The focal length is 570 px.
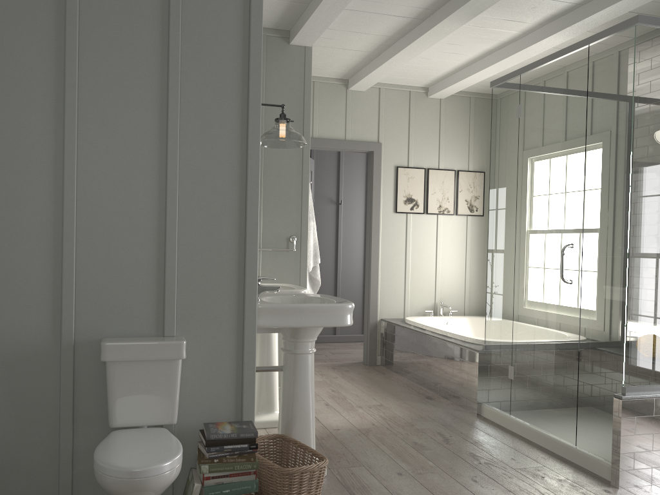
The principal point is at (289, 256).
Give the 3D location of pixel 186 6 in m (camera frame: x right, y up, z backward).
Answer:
(-0.43, 1.04, -2.37)

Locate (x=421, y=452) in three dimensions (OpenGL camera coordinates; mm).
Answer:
(755, -1128, -3273)

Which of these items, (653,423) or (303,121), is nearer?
(653,423)

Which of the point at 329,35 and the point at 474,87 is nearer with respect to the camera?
the point at 329,35

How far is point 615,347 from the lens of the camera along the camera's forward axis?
2933 millimetres

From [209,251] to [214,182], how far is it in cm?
30

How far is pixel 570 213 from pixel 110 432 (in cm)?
269

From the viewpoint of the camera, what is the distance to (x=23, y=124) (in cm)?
223

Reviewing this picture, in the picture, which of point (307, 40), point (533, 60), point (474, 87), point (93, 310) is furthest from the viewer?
point (474, 87)

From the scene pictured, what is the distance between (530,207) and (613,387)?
3.89ft

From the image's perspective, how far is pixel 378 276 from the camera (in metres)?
5.62

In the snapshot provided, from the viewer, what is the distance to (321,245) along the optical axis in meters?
6.85

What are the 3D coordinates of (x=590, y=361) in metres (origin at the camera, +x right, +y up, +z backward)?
(1.63, -0.57, -3.09)

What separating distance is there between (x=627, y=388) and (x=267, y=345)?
2.02 metres

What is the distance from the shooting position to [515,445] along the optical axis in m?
3.44

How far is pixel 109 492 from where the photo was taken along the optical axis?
191 centimetres

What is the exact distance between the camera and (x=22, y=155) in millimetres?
2227

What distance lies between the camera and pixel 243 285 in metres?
2.46

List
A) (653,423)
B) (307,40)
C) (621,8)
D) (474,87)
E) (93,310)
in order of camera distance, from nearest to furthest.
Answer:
(93,310)
(653,423)
(621,8)
(307,40)
(474,87)

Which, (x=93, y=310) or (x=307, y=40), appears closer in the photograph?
(x=93, y=310)

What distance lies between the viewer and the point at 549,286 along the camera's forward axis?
3.41 metres

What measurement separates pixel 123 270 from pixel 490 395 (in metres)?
2.79

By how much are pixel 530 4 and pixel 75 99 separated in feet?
9.88
